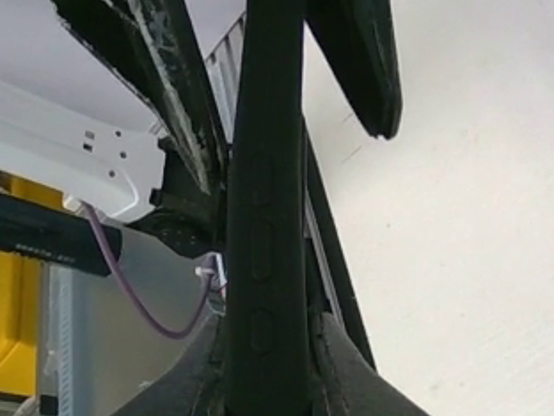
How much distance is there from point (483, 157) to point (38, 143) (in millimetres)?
318

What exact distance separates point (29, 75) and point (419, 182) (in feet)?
1.762

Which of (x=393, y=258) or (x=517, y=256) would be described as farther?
(x=393, y=258)

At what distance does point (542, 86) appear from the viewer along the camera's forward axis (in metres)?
0.467

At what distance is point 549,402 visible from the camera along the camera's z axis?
1.286 ft

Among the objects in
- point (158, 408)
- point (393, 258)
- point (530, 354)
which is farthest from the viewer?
point (393, 258)

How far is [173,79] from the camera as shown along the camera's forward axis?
151 millimetres

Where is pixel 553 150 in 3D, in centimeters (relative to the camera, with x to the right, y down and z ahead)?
(17.8, -3.7, 44.5)

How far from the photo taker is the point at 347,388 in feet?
0.316

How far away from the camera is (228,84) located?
0.806 m

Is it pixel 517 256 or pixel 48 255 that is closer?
pixel 517 256

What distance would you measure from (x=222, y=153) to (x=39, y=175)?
0.394 metres

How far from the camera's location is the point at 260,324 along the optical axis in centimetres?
9.7

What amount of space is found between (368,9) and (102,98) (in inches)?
30.79

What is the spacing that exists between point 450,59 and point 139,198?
269 mm

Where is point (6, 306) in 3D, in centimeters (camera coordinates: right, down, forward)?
(-97.8, 35.7, 247.8)

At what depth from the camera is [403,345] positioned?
1.607 ft

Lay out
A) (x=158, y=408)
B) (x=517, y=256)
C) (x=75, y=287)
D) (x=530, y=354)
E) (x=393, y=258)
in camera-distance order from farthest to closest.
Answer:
(x=75, y=287), (x=393, y=258), (x=517, y=256), (x=530, y=354), (x=158, y=408)

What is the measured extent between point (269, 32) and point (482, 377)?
35.6 centimetres

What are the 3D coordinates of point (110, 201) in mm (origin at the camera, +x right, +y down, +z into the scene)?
(-132, -5, 553)

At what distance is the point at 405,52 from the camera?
1.928 feet

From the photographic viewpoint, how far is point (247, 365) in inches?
3.69
